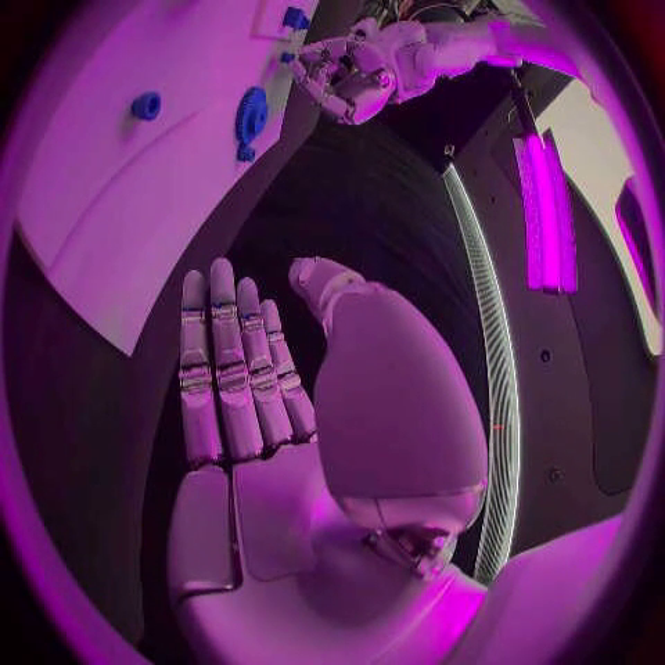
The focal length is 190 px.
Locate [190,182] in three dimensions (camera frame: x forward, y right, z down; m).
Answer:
(0.130, -0.135, -0.117)

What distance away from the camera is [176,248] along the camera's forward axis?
15.1cm

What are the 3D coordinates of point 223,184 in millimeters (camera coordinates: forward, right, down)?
(196, -139, -156)

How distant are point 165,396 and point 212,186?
0.25 metres

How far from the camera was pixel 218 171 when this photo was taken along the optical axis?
0.553 feet

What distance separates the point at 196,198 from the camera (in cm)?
15.1

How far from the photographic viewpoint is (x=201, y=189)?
154mm

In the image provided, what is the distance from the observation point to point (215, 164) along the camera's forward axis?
156 millimetres

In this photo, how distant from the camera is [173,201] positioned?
0.389 feet

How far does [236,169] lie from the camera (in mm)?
207

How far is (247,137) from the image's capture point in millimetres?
176

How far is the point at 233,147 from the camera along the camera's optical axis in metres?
0.17

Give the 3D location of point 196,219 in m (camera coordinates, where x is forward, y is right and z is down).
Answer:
(0.167, -0.152, -0.103)
